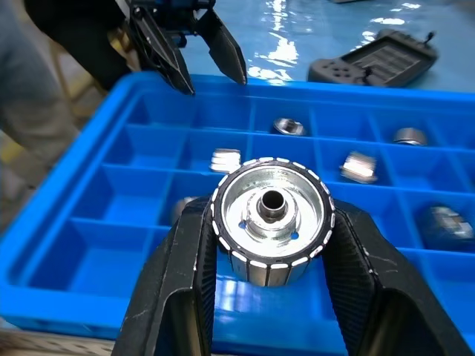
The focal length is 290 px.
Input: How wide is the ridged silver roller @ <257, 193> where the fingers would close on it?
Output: 0.034 metres
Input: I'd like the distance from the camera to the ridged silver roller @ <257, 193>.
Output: 0.085 metres
